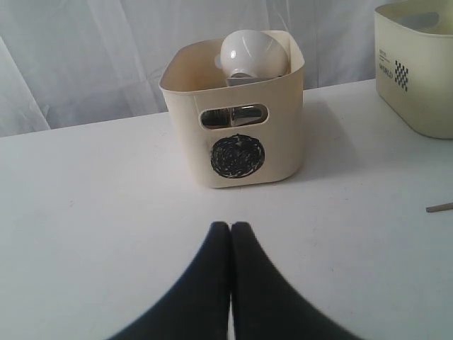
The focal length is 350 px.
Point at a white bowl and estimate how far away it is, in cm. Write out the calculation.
Location: (250, 53)
Edges: (221, 53), (286, 54)
Size in the image = sqrt((286 - 221)^2 + (54 - 53)^2) = 65 px
Real size ≈ 10.0 cm
Distance from the camera = focal length * real size / size in the image = 350 * 10.0 / 65 = 53.8 cm
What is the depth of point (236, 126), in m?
0.407
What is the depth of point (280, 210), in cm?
40.6
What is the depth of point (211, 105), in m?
0.384
